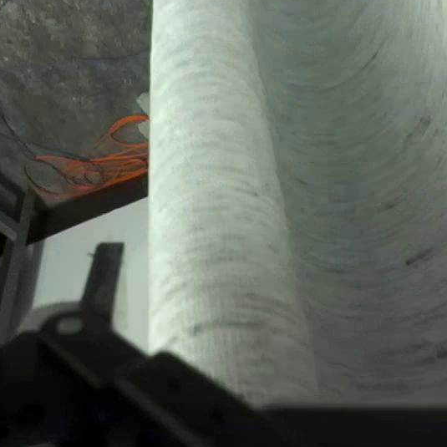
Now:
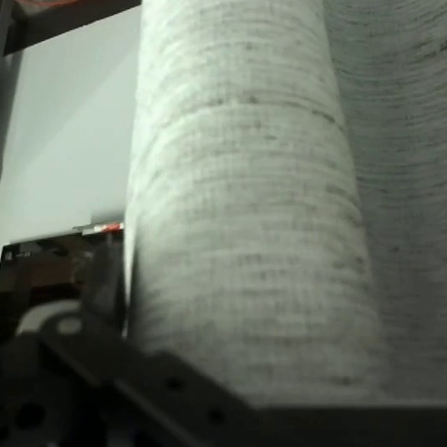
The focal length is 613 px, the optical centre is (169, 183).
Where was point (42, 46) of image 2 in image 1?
[62, 235]
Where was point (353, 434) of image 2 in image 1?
on the gripper
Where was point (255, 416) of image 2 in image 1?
on the gripper
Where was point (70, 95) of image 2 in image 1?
hidden
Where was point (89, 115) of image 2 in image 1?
hidden
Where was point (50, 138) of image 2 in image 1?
hidden
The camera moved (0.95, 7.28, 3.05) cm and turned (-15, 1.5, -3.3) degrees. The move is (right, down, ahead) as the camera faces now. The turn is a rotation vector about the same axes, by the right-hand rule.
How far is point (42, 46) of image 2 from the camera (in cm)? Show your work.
Match in image 1: (62, 235)
Lens distortion: small
With the camera's turn undone = (62, 235) rotated by (15, -1.5, 3.3) degrees = (46, 66)
Parallax in y = 66 − 46 = 20 px
Pixels from centre = 66 − 183 = -117 px
Depth = (focal length × move down − pixels from centre × move ahead) / parallax = (613 × 7.28 − (-117) × 3.05) / 20 = (4462.64 − (-356.85)) / 20 = 4819.49 / 20 = 241.0 cm
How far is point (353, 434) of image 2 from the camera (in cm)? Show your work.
Match in image 1: it moves with the camera, so can't triangulate
Estimated depth ≈ 9.0 cm
